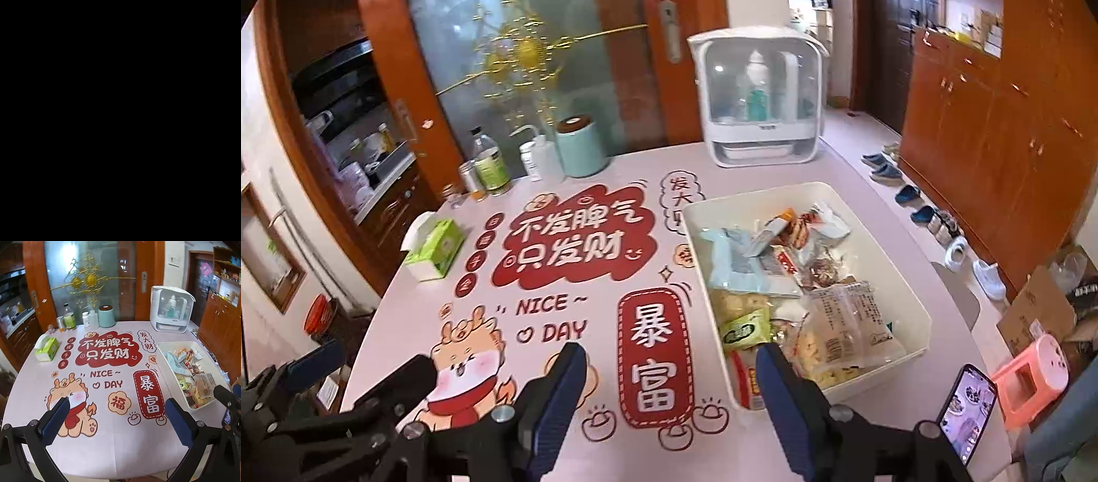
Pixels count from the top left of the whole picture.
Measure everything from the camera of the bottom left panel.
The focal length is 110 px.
Is the white cabinet located at [171, 309] less than 41 centimetres from the camera?
a) No
b) Yes
=> a
Quick one: depth of point [110, 391]?
a) 131.7 centimetres
b) 235.0 centimetres
c) 73.8 centimetres
d) 41.3 centimetres
=> d
Less than 30 centimetres from the camera: is that where point [169, 381] is?
a) No
b) Yes
=> a
So which is further, point [82, 446] or point [45, 289]?
a) point [82, 446]
b) point [45, 289]
=> b
If you measured from the camera, would point [26, 423] or point [72, 322] be closer?
a) point [26, 423]
b) point [72, 322]
=> a
